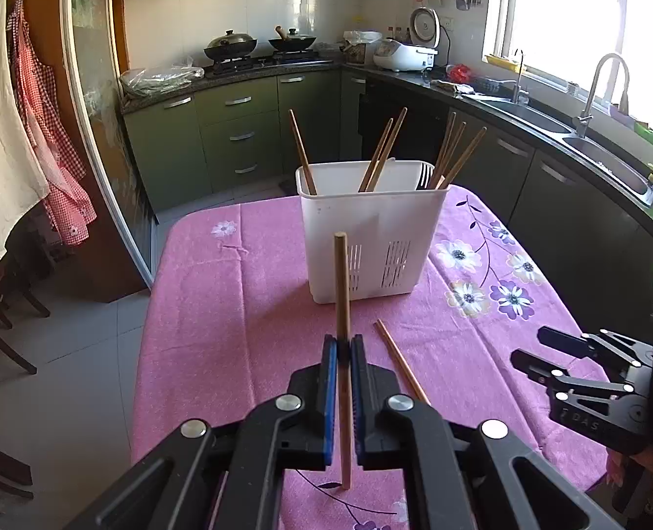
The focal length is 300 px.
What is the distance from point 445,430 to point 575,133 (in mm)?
1347

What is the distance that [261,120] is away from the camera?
1579 mm

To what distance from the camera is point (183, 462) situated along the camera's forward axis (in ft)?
0.18

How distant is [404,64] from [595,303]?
1377 mm

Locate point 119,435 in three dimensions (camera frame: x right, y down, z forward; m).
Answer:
(-0.809, 0.644, 0.814)

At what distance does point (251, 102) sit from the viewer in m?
1.48

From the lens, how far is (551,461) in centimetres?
20.0

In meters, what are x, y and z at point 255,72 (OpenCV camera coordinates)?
(-0.398, -1.048, 1.366)

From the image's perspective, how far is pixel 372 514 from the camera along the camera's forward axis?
19.6 cm

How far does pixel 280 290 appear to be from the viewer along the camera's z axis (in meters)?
0.38

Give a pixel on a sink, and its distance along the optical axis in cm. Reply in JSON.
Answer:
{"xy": [565, 146], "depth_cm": 65.6}

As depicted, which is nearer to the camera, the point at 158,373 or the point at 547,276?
the point at 158,373

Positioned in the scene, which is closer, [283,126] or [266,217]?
[266,217]

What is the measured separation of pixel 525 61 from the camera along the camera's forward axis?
1086mm

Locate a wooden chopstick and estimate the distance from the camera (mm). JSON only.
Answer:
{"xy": [342, 288], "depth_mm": 118}

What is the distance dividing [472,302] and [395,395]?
1.092 ft

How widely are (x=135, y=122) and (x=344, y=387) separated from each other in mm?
1711

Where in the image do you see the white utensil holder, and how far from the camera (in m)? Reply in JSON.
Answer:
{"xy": [369, 238], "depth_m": 0.295}

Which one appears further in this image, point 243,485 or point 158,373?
point 158,373

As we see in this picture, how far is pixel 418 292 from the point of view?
37.7 cm
